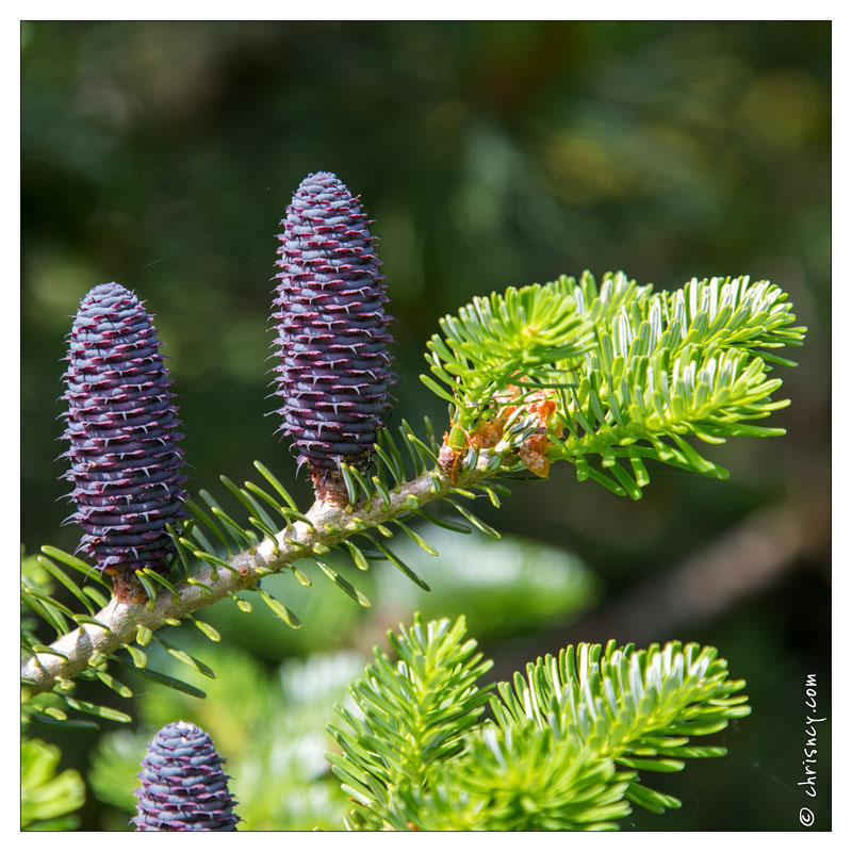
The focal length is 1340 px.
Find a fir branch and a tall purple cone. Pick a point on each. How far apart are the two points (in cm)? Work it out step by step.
Fir branch: at (232, 575), depth ≈ 27.9 cm
Tall purple cone: at (330, 331), depth ≈ 27.4 cm
Difference in the image plane ≈ 5.5 cm
Depth difference = 27.9 - 27.4 = 0.5 cm
Total distance = √(difference in the image plane² + depth difference²) = √(5.5² + 0.5²) = 5.5 cm
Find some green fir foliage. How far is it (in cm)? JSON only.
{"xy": [527, 738], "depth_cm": 24.1}
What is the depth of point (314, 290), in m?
0.275
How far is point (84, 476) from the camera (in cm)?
27.6
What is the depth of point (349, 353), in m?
0.275
